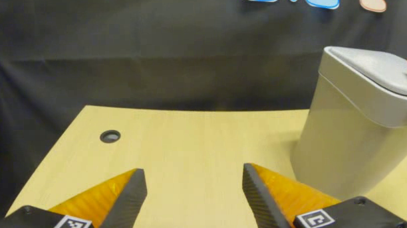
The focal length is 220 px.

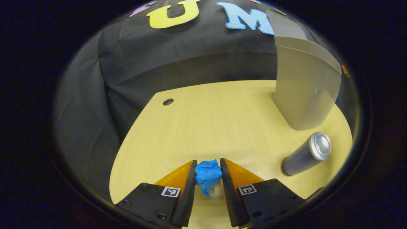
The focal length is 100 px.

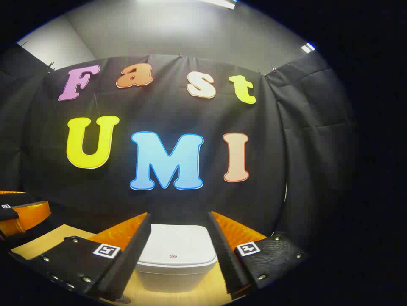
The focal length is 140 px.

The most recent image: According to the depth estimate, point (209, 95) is 727 millimetres from the camera.
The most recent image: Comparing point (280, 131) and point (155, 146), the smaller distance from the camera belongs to point (155, 146).
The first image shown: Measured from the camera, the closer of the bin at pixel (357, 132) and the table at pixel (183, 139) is the bin.
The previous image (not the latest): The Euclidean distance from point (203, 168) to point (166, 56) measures 619 millimetres.
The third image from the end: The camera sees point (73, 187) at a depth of 383 millimetres.
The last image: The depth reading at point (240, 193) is 742 millimetres.
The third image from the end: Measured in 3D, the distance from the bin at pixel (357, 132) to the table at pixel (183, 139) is 419 millimetres.
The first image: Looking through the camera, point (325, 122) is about 351 millimetres away.
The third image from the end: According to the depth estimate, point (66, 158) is 454 millimetres from the camera.
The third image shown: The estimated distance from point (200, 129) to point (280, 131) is 588 millimetres.
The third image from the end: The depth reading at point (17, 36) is 551 millimetres.
